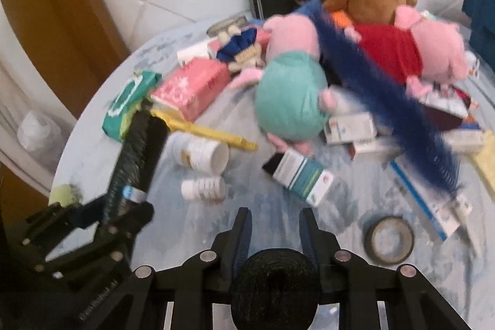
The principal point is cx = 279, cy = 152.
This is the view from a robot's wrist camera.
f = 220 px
Operator: What is the 3D position of the small white bottle relative to the camera, given as x, y, z in inches with axes x right, y down, z forward?
Robot: (-3.3, 1.5, 9.5)
